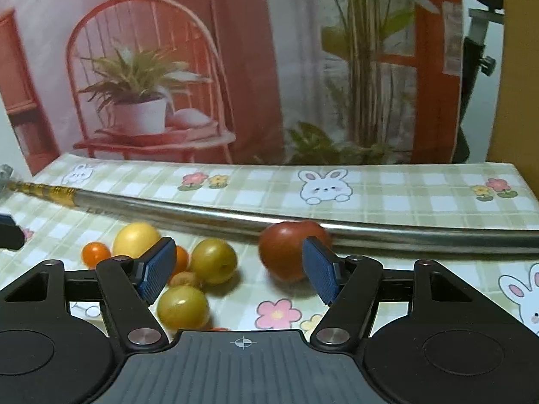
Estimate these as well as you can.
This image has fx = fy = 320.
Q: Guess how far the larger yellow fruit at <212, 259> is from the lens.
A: 30.1 cm
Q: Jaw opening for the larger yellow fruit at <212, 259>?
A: 4.6 cm
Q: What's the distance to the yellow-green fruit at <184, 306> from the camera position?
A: 25.6 cm
